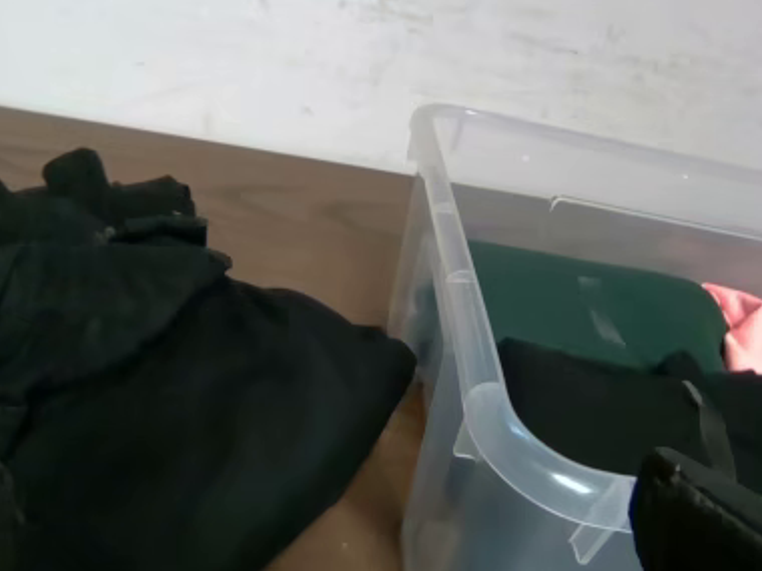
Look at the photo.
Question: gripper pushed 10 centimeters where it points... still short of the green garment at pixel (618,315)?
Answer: Yes

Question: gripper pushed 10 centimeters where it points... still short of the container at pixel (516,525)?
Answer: No

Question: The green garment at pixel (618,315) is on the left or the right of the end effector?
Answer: right

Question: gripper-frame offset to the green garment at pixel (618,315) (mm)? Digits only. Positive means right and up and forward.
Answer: [161, -104, 219]

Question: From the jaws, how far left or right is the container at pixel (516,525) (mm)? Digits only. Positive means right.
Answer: 57

